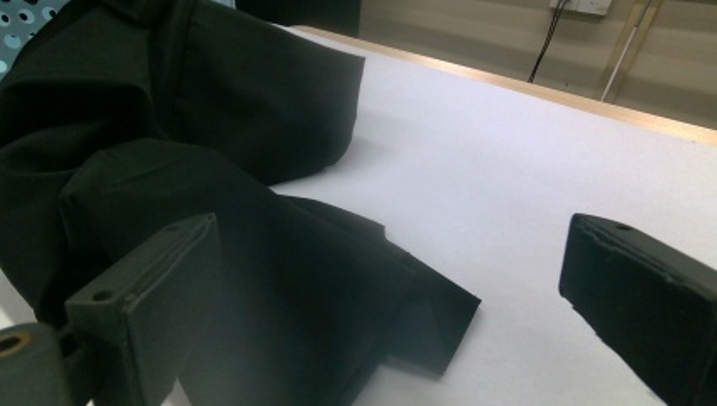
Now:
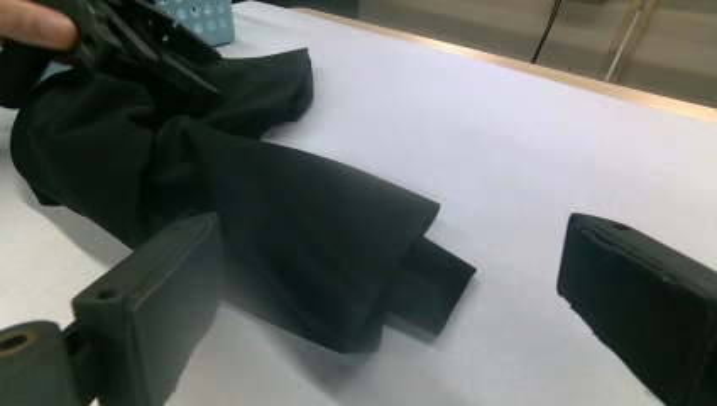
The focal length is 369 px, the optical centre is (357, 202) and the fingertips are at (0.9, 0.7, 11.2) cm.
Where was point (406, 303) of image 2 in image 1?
[408, 341]
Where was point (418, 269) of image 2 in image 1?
[419, 304]
